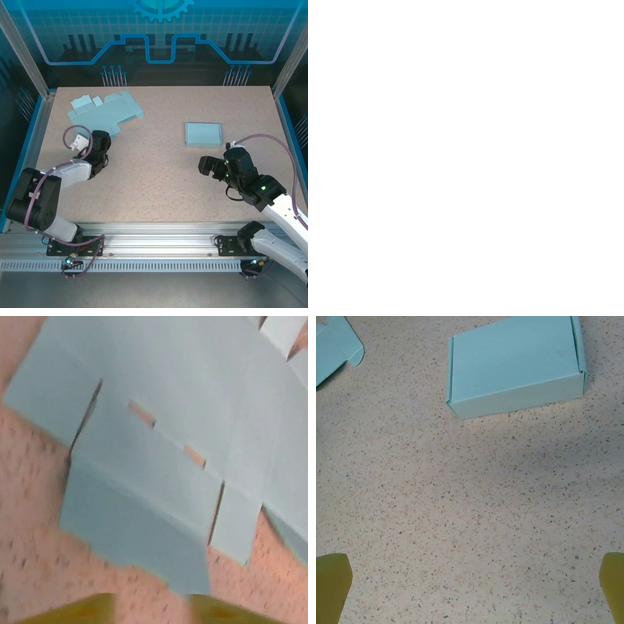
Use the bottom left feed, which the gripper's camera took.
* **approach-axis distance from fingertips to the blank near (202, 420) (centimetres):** 15
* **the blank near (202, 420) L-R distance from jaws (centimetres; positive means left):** -3
